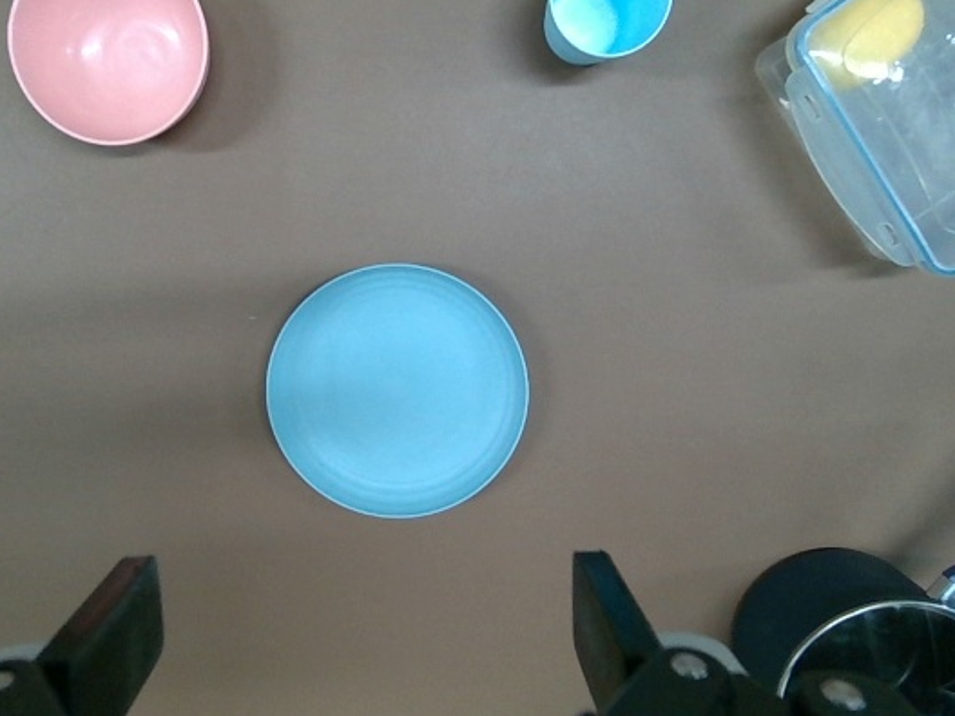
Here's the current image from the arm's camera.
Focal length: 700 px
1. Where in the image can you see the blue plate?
(397, 388)
